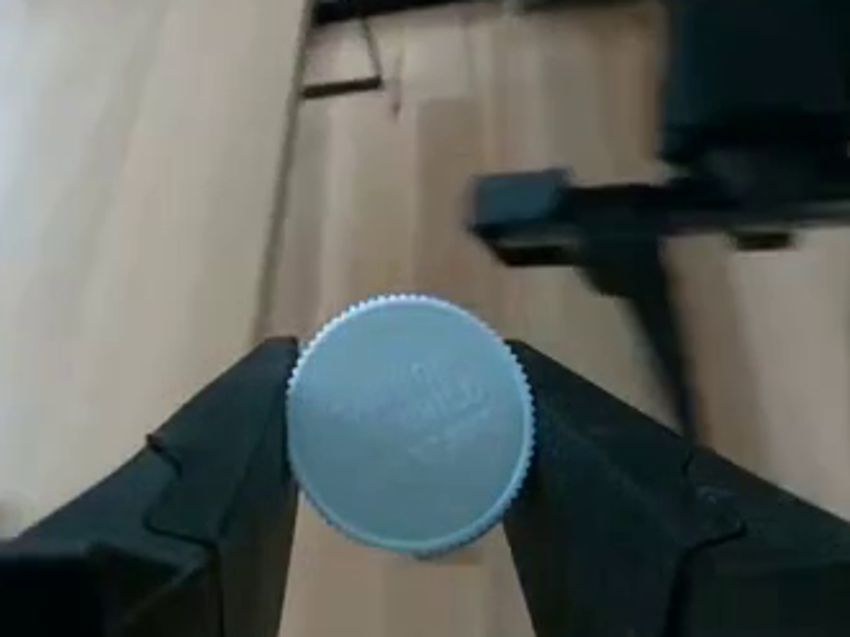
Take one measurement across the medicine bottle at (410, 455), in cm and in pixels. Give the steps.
Physical size ≈ 2.6 cm
Endpoints: (410, 294), (410, 553)
Apparent size = 553 − 294 = 259 px
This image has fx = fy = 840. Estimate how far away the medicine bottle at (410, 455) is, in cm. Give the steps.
Depth = focal length × physical size / apparent size = 840 × 2.6 / 259 = 8.4 cm
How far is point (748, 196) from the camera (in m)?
0.241
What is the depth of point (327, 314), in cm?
47.9
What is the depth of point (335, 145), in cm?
54.7
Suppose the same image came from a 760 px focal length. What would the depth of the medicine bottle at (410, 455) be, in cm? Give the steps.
Depth = focal length × physical size / apparent size = 760 × 2.6 / 259 = 7.6 cm
